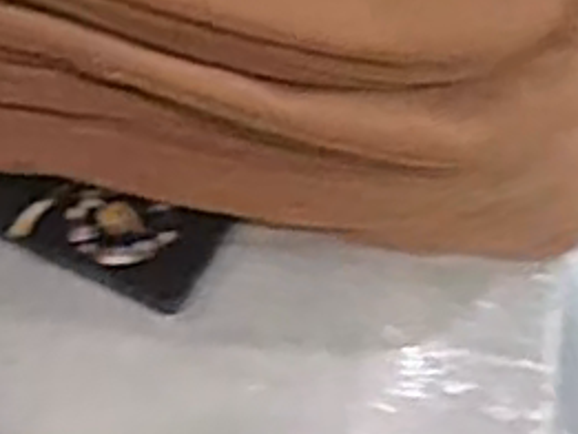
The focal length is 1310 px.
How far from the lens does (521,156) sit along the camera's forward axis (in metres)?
0.721

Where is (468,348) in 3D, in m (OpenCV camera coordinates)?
(0.095, 0.070, 0.717)

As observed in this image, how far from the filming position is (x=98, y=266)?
72.8 cm

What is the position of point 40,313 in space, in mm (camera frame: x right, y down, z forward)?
(-136, 53, 715)

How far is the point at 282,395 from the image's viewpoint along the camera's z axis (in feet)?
2.279

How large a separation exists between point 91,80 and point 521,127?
0.234 meters

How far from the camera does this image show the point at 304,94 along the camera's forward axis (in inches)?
27.59

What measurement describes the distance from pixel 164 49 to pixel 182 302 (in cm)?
14.0

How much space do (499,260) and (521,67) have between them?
116mm

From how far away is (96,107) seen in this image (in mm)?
719

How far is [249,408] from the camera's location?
68.8 centimetres

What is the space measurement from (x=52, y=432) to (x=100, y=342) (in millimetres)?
57

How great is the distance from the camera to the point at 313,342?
712 millimetres

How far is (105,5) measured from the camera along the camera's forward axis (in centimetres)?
69.1

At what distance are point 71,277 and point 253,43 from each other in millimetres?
166

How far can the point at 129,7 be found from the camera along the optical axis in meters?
0.690

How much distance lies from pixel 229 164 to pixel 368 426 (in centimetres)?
15.8

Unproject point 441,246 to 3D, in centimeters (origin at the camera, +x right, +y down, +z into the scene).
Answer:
(8.5, 1.6, 74.2)
